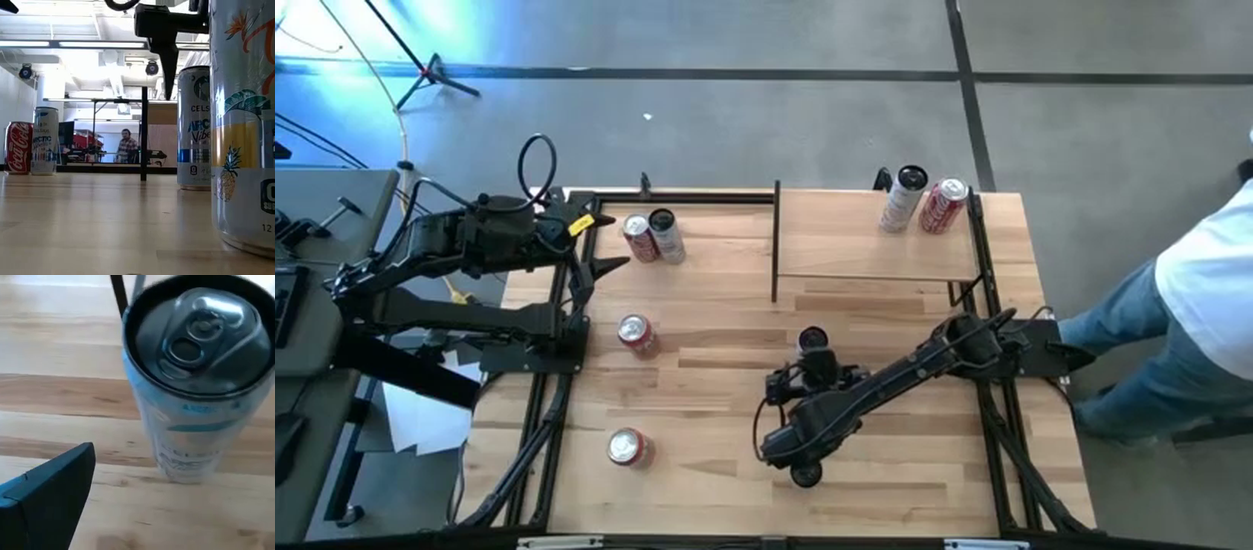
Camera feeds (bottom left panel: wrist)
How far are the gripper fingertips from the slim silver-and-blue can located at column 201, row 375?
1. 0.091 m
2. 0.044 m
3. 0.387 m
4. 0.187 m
2.
